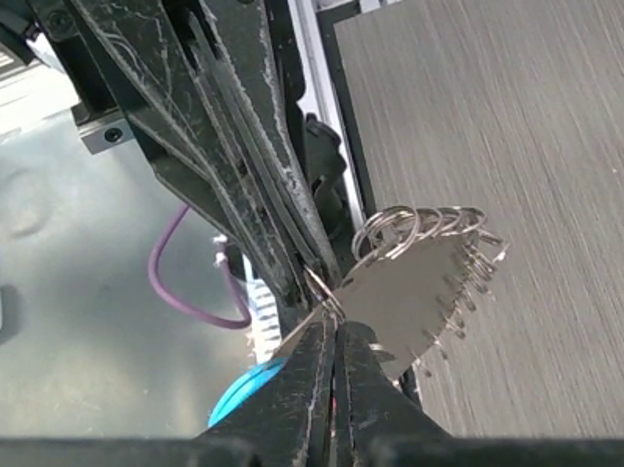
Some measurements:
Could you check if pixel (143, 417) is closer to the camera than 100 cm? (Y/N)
Y
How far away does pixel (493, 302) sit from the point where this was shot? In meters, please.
approximately 0.523 m
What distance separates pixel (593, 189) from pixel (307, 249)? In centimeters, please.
approximately 44.8 cm
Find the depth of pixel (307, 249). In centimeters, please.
approximately 16.3 cm
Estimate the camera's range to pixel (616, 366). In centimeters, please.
approximately 47.1 cm
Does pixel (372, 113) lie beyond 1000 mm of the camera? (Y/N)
N
